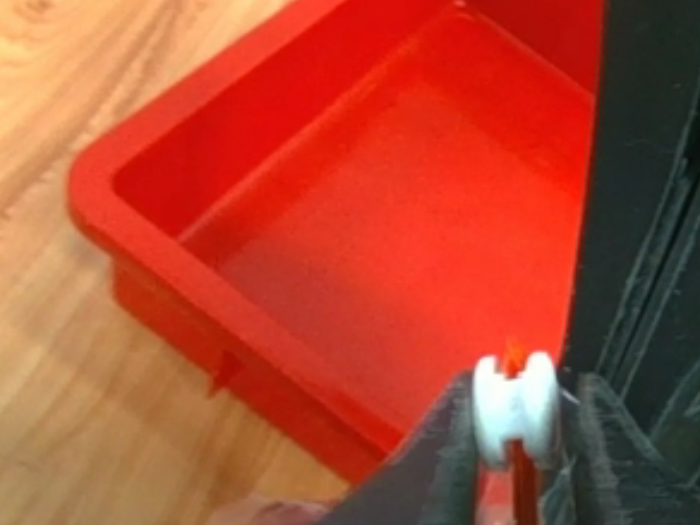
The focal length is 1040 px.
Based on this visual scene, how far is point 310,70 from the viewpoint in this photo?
17.55 inches

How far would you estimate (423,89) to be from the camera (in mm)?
518

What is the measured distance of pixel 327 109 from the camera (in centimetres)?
49.1

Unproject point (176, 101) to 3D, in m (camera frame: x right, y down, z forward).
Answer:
(-0.059, -0.057, 0.381)

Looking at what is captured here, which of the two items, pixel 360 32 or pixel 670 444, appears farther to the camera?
pixel 360 32

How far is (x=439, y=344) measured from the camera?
1.452 feet

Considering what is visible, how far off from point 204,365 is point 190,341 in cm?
1.2

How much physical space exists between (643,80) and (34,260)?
0.320m

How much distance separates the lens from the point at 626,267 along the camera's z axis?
0.151m

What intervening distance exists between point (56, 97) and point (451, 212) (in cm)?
17.6

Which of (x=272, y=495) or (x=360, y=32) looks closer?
(x=272, y=495)

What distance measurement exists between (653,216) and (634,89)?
0.019 m

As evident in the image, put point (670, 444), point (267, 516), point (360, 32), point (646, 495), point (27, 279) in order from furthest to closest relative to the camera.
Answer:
point (360, 32), point (27, 279), point (267, 516), point (670, 444), point (646, 495)

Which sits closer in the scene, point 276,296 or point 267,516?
point 267,516

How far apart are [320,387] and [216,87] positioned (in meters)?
0.122

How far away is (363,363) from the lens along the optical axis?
430mm

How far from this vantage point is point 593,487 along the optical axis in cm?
10.2

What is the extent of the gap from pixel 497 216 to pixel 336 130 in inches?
3.34

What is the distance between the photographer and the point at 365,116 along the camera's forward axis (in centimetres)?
49.9

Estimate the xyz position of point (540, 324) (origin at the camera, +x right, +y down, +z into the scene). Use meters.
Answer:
(0.087, 0.028, 0.460)

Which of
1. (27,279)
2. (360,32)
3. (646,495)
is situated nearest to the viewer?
(646,495)

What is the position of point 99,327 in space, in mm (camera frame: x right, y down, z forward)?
(-92, 25, 415)

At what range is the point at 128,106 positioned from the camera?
471mm
